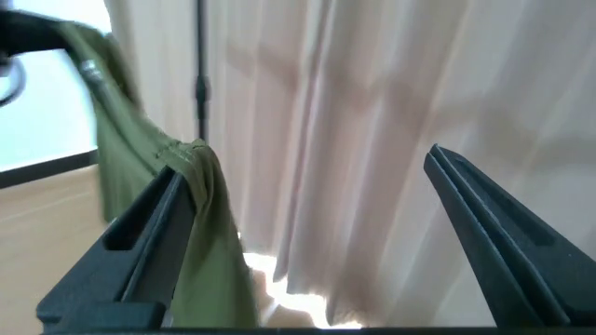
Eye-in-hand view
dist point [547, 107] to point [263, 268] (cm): 95
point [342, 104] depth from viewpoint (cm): 70
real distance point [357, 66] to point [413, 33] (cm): 13
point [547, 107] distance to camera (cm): 49
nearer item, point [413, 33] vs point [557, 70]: point [557, 70]
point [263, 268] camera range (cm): 112
